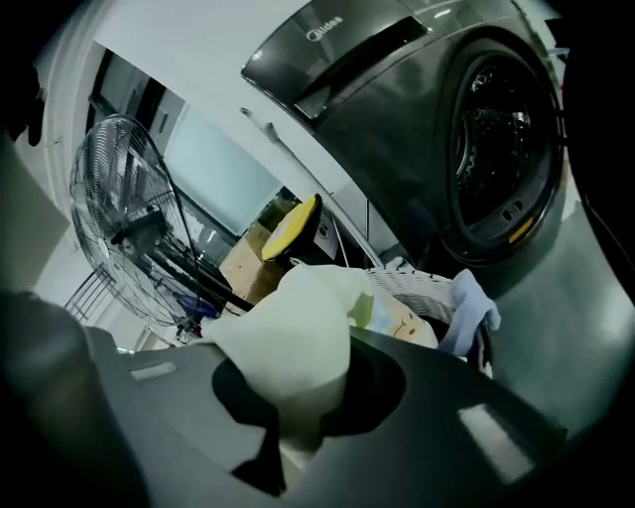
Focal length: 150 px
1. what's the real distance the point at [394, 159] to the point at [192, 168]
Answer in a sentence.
The point at [394, 159] and the point at [192, 168] are 173.4 cm apart.
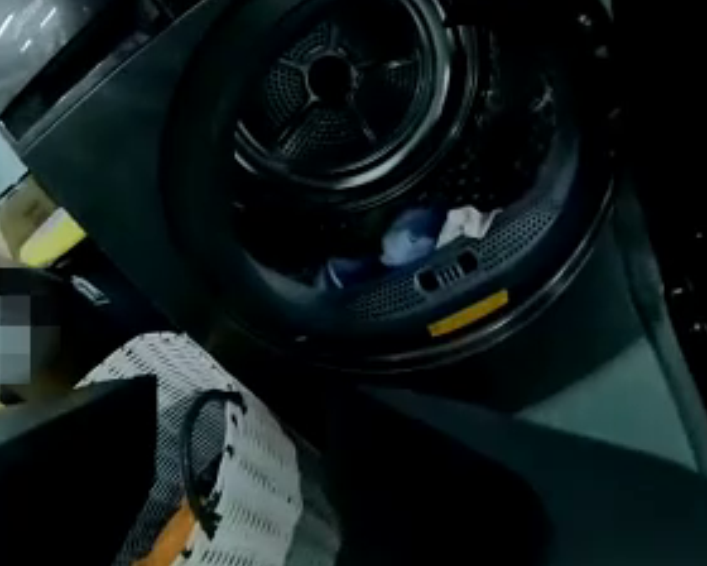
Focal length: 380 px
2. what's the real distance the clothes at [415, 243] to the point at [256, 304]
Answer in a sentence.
The clothes at [415, 243] and the point at [256, 304] are 21.4 cm apart.
